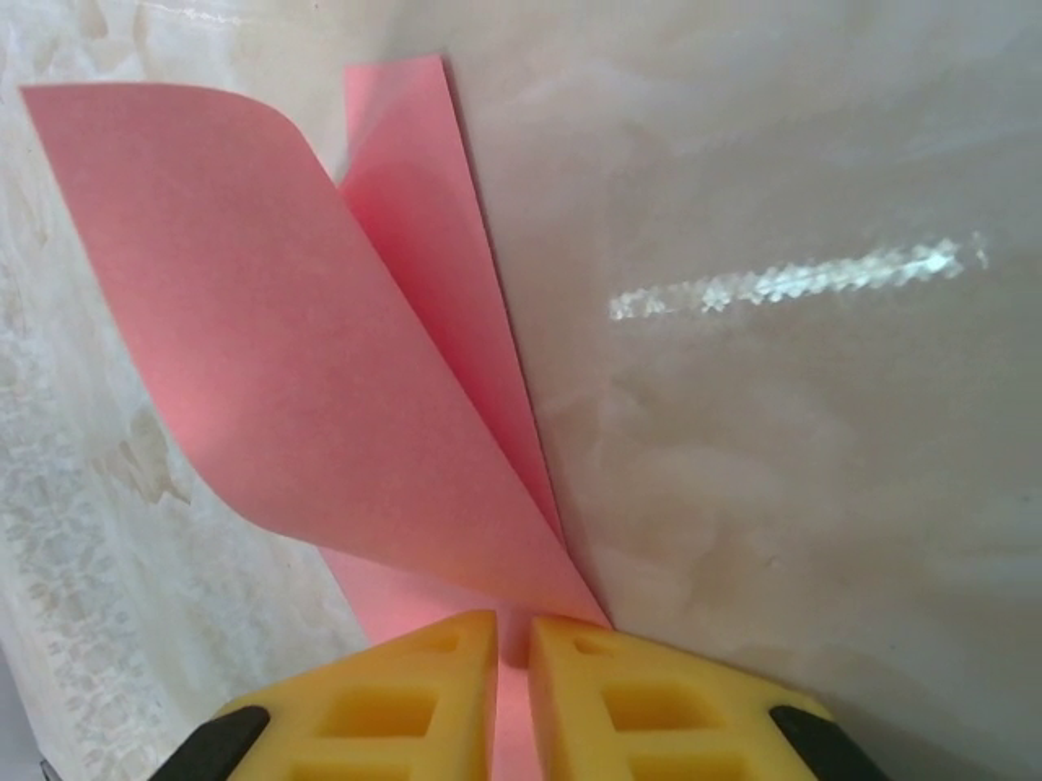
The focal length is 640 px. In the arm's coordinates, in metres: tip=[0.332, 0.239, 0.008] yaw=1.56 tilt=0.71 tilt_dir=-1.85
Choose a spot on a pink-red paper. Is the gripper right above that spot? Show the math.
Pink-red paper: at (331, 375)
Spot straight below the gripper: (526, 639)
Offset right in the image: about -0.017 m
Offset up in the image: about 0.040 m
Image right, in the arm's axes = (cos(yaw), sin(yaw)) = (cos(1.56), sin(1.56)) = (0.011, 1.000)
Image up, in the arm's axes = (-sin(yaw), cos(yaw)) = (-1.000, 0.011)
Move = offset right * image right + offset up * image up = -0.017 * (0.011, 1.000) + 0.040 * (-1.000, 0.011) = (-0.040, -0.017) m
Goal = tip + move = (0.332, 0.239) + (-0.040, -0.017) = (0.292, 0.222) m
Length of the move = sqrt((-0.040)^2 + (-0.017)^2) = 0.043 m
Lined up (within 0.02 m)? 0.043 >= 0.02, so no
